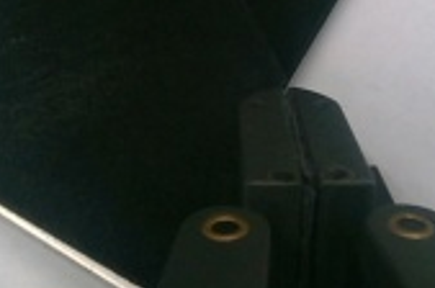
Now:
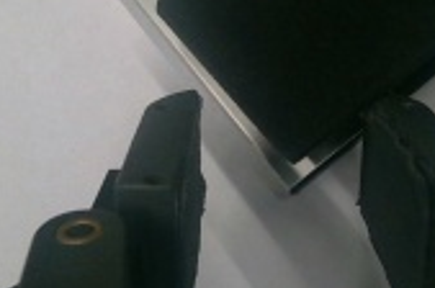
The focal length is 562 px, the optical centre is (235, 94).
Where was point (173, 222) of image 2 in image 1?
on the gripper
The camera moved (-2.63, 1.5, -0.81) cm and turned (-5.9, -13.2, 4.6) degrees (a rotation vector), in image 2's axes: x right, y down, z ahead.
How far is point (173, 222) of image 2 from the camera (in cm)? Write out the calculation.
Same point in image 1: it moves with the camera, so can't triangulate
Estimated depth ~ 7.0 cm
